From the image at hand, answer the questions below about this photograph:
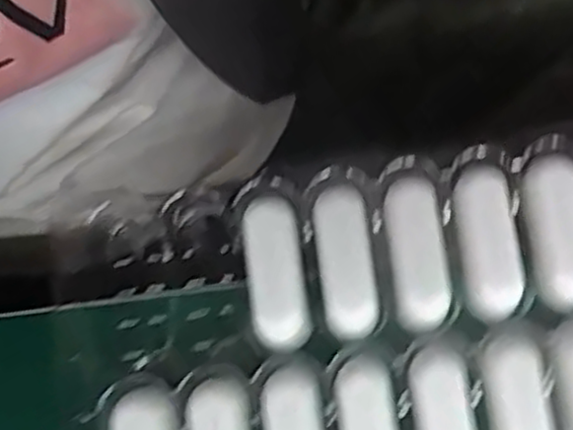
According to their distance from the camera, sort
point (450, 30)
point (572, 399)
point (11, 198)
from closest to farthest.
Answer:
point (572, 399), point (11, 198), point (450, 30)

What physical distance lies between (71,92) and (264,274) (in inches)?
5.19

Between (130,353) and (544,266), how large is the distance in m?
0.184

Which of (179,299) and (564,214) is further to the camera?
(179,299)

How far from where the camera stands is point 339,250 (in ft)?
1.063

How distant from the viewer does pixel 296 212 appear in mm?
332

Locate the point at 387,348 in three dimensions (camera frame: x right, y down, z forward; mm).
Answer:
(42, 56, 312)

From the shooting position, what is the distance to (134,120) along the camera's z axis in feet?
1.377

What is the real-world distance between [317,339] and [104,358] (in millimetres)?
94

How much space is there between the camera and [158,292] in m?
0.343

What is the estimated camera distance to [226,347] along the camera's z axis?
0.336m

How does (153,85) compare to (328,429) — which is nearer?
(328,429)

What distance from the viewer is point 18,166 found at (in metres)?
0.390

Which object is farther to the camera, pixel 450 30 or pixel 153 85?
pixel 450 30

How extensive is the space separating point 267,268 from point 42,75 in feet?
0.399

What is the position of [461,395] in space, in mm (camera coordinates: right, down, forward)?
(71, 74, 300)

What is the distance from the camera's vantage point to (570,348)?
302 mm

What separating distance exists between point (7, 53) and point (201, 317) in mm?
132

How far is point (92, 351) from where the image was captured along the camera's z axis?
33.4 cm

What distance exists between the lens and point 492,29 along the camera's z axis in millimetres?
986

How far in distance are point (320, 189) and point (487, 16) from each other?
751 millimetres

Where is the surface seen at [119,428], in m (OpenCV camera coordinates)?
(-0.067, 0.087, 0.309)

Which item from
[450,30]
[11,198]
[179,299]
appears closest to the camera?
[179,299]
